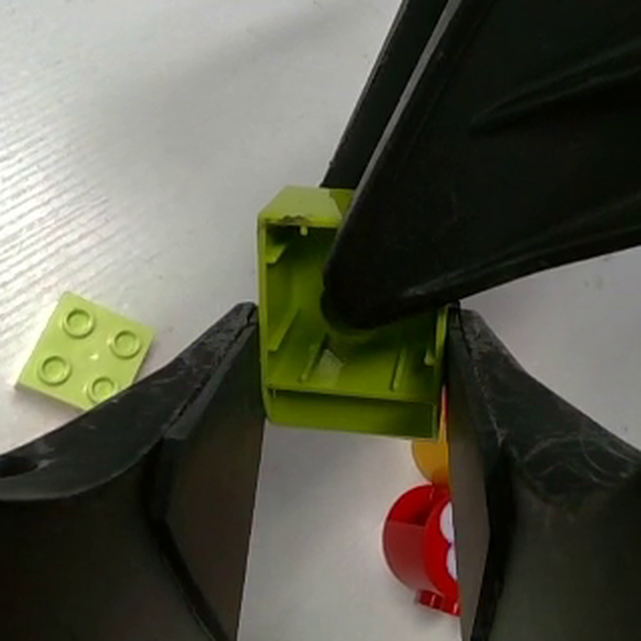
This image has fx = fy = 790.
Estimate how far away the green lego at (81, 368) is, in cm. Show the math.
Physical size ~ 3.1 cm
Endpoints: (66, 403), (107, 309)
Size in the image = sqrt((107 - 66)**2 + (403 - 309)**2) = 103 px
Distance = focal length * physical size / size in the image = 790 * 3.1 / 103 = 23.8 cm
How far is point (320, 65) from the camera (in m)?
0.334
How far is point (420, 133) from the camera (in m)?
0.114
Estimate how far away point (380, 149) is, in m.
0.117
